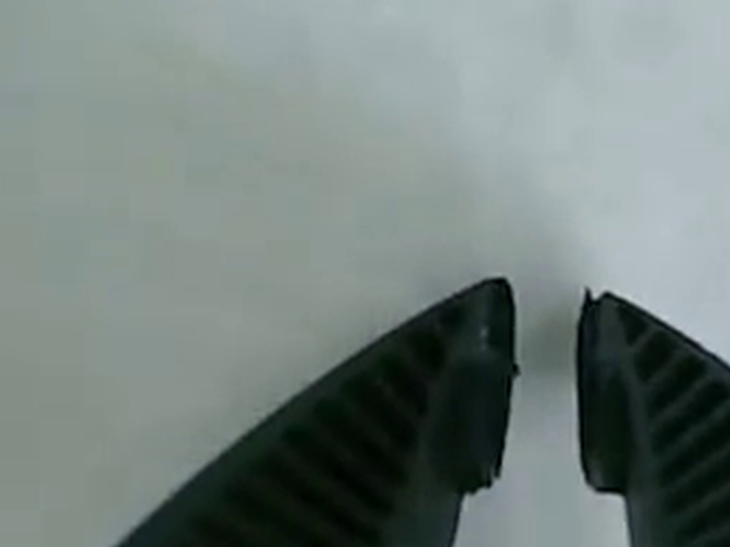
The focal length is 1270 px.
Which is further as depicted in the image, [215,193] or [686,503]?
[215,193]

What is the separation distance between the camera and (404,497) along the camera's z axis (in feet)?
0.356

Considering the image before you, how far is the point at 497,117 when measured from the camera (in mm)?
149

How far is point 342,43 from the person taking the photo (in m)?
0.147

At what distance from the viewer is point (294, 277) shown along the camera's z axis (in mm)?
154

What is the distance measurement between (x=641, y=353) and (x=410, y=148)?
0.043m

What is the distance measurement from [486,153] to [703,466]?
57 mm

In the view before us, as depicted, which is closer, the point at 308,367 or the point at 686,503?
the point at 686,503

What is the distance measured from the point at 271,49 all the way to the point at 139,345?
0.125ft

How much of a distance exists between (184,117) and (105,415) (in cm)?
3.7

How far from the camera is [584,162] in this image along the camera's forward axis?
5.88 inches

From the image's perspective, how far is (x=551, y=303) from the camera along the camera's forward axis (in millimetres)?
153

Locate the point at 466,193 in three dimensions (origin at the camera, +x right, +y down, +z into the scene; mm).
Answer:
(12, -9, 151)

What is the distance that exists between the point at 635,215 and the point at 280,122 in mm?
43

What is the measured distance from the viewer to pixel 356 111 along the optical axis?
149mm

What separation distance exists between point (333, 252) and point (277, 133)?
15 mm

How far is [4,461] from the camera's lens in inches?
6.36

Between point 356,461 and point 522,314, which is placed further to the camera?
point 522,314

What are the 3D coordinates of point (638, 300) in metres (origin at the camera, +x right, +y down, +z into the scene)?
(0.033, 0.003, 0.153)

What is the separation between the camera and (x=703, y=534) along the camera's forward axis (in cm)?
9.7

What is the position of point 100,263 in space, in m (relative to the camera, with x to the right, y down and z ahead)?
(-0.030, -0.001, 0.155)
